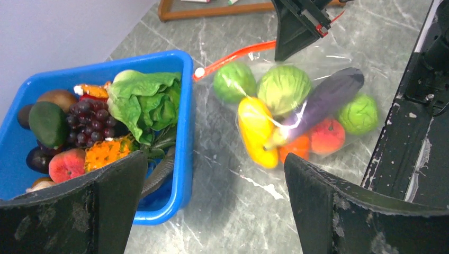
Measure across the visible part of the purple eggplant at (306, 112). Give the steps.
True size ~ 19.3 cm
Opposite edges: (264, 144), (361, 72)
Size in the image = sqrt((361 - 264)**2 + (144 - 72)**2) = 121 px
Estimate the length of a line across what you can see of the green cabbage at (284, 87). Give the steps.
True size ~ 7.6 cm
Opposite edges: (269, 69), (298, 104)
Size in the image = sqrt((298 - 269)**2 + (104 - 69)**2) = 45 px
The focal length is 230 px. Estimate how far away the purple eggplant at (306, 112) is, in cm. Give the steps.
Distance = focal length * true size / size in the image = 230 * 19.3 / 121 = 36.7 cm
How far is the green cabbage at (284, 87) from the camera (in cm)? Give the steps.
Distance = focal length * true size / size in the image = 230 * 7.6 / 45 = 38.8 cm
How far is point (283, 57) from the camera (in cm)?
37.4
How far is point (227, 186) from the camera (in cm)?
43.3
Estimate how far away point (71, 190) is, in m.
0.081
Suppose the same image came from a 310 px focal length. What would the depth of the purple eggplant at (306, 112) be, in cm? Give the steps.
Distance = focal length * true size / size in the image = 310 * 19.3 / 121 = 49.4 cm
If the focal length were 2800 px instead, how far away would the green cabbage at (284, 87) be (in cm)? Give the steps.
Distance = focal length * true size / size in the image = 2800 * 7.6 / 45 = 472.9 cm
